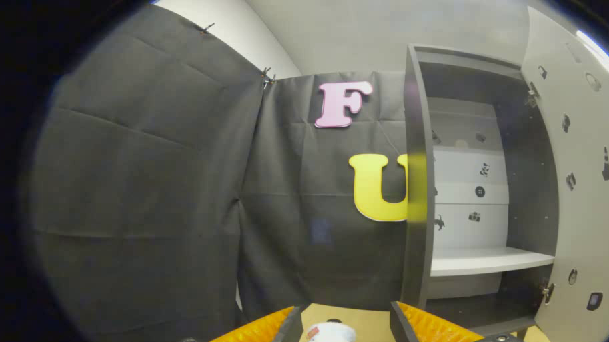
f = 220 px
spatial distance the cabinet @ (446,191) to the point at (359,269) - 52.1 centimetres
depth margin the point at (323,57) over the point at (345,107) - 147.5 centimetres
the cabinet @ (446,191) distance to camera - 58.6 centimetres
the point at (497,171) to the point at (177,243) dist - 124.1 centimetres
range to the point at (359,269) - 79.4 centimetres
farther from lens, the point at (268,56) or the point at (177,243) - the point at (268,56)
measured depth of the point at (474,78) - 45.5 centimetres
